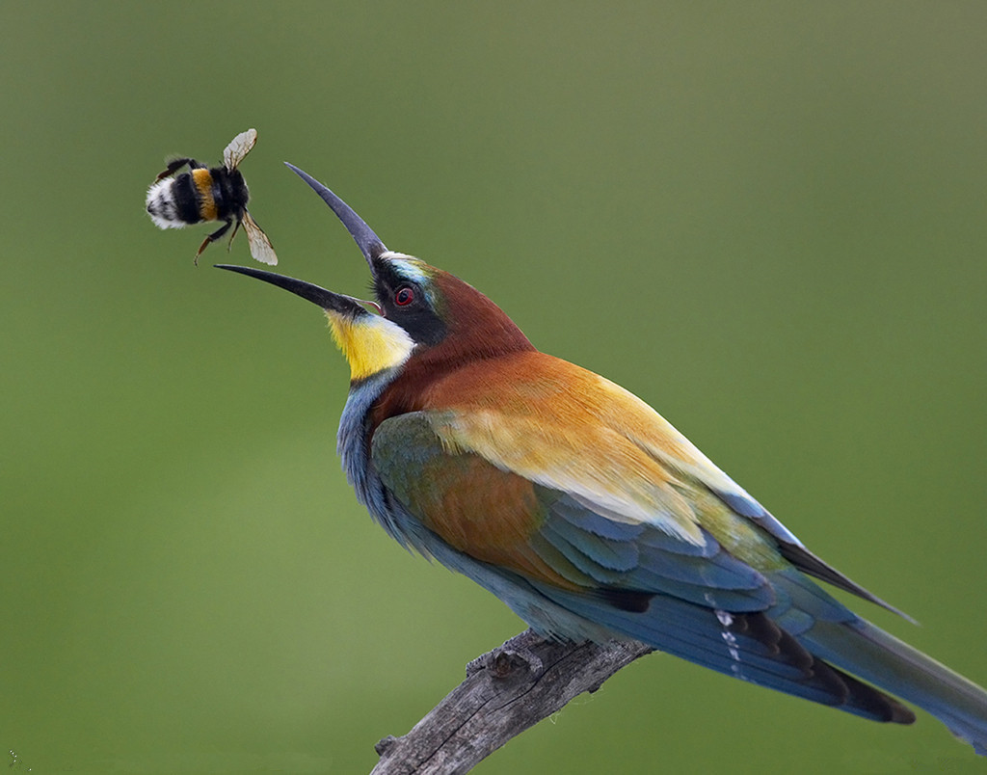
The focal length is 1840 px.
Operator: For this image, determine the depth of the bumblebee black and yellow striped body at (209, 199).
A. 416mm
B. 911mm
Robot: A
